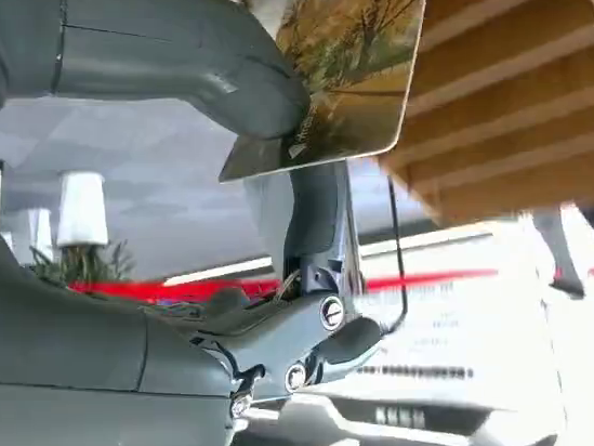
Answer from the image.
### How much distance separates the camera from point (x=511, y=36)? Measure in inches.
6.3

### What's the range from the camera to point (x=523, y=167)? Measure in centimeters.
22.4

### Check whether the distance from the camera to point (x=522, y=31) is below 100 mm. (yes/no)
No

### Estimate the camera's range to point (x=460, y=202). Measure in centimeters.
24.6

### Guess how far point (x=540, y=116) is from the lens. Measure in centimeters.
18.0

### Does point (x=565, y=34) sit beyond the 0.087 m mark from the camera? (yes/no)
Yes

